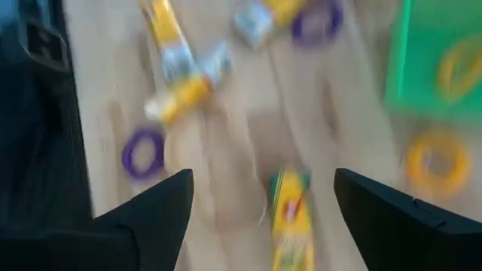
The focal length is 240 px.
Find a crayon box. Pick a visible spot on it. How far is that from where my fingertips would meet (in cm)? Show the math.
Where the fingertips would meet: pixel (270, 176), depth: about 10.9 cm
Crayon box: pixel (290, 218), depth: about 21.3 cm
Forward = object depth - fingertip depth = 21.3 - 10.9 = 10.4 cm
Right of the fingertips: about 2.8 cm
Down from the fingertips: about 5.5 cm
Total distance = sqrt(forward^2 + right^2 + down^2) = sqrt(10.4^2 + 2.8^2 + 5.5^2) = 12.1 cm
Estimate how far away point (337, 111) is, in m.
0.237
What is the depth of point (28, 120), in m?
0.284
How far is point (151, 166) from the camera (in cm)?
25.4
